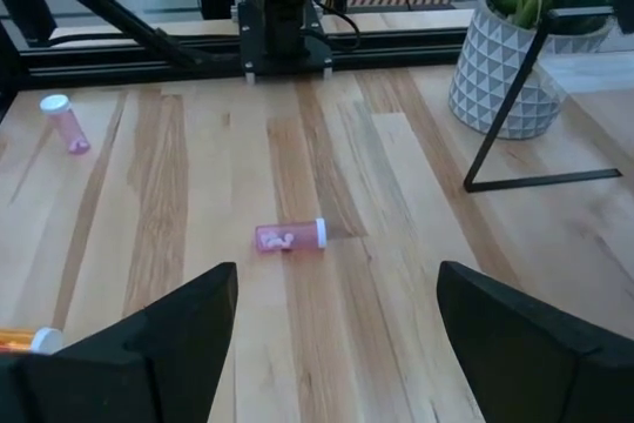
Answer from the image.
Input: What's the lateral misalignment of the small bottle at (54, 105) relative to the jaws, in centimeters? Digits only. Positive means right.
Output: -26.9
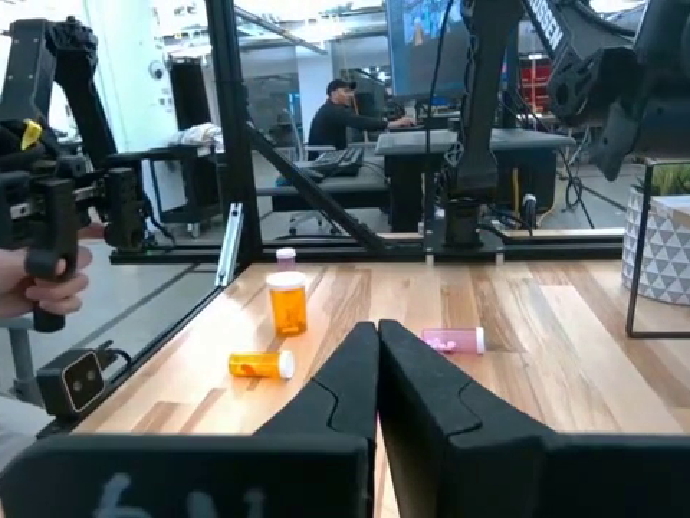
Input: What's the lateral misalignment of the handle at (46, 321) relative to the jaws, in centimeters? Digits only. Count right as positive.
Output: -25.0
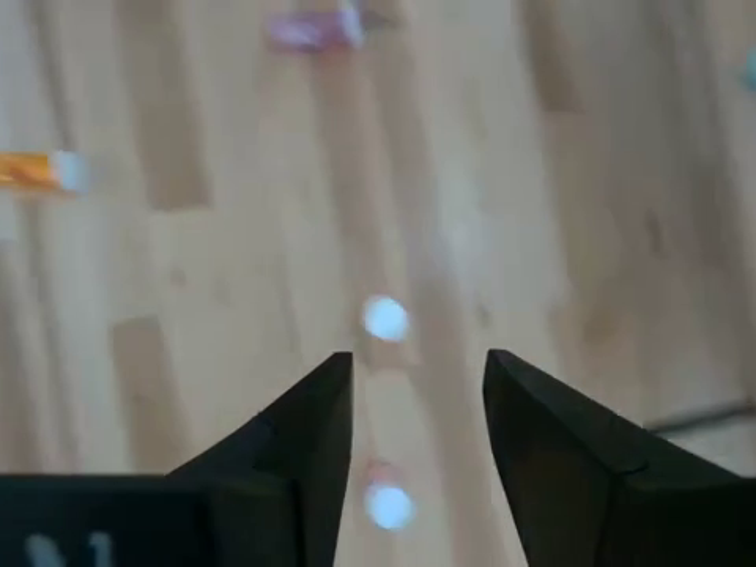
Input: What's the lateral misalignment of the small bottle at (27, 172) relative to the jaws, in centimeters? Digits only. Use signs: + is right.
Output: -25.2
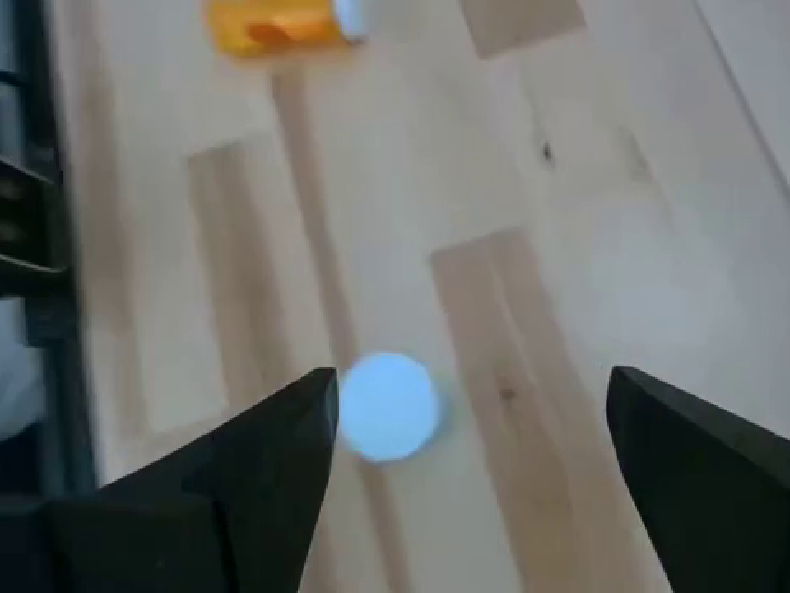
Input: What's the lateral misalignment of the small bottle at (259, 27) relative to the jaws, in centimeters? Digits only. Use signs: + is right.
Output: -8.4
